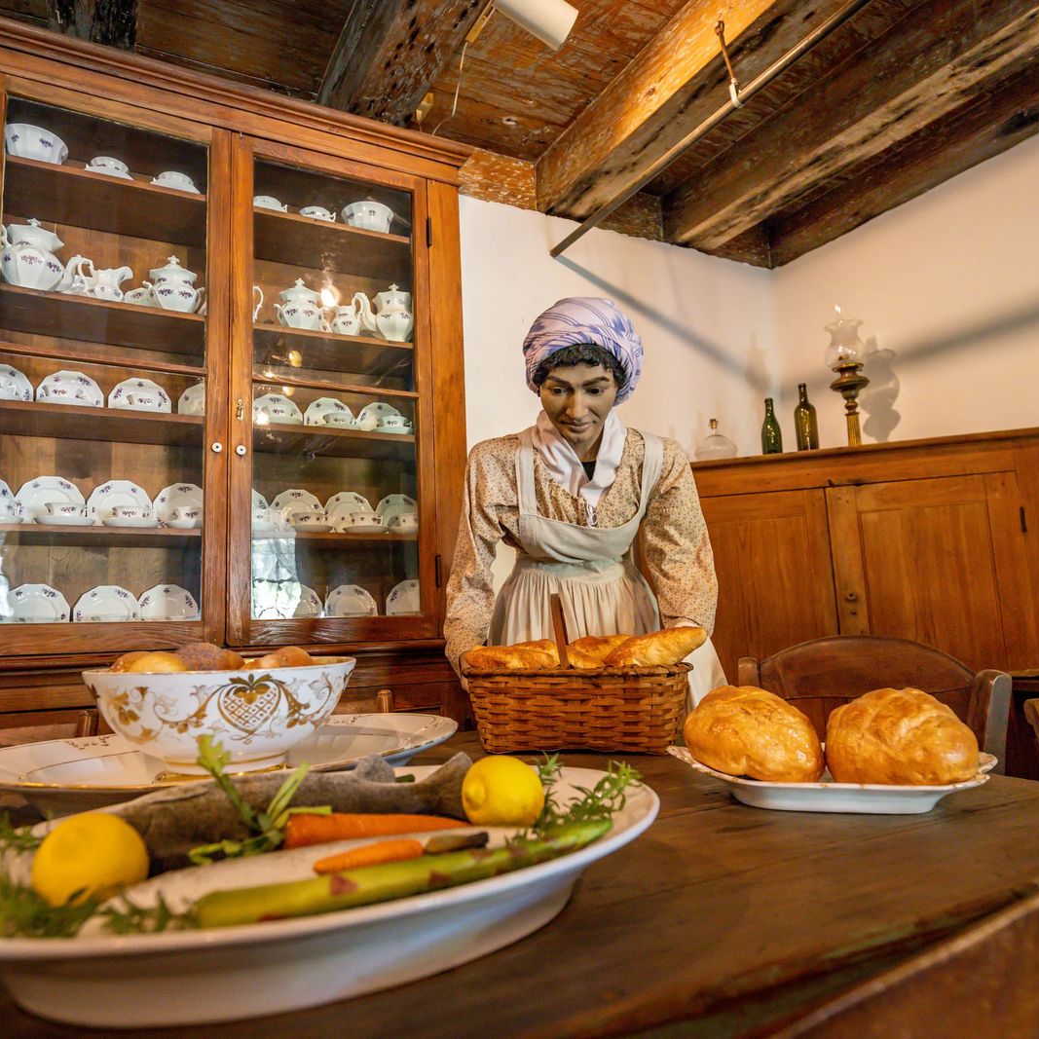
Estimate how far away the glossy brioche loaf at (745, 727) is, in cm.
72.4
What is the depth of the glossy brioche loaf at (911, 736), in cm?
69.0
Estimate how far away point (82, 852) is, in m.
0.374
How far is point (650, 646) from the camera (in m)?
0.995
